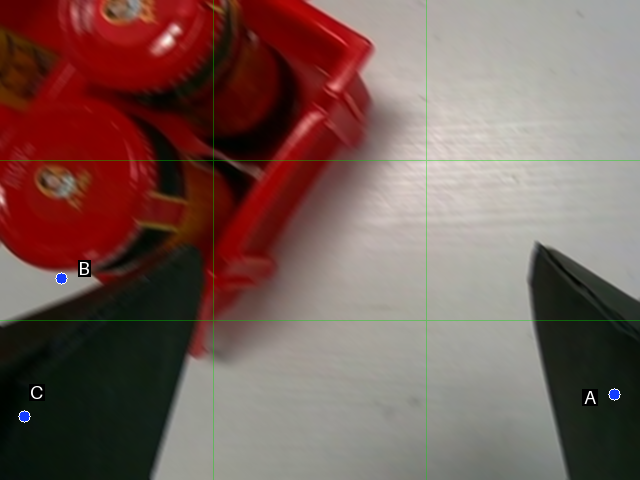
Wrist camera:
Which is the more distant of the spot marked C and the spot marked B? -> the spot marked B
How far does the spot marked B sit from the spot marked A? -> 35.8 centimetres
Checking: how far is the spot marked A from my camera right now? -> 9.4 centimetres
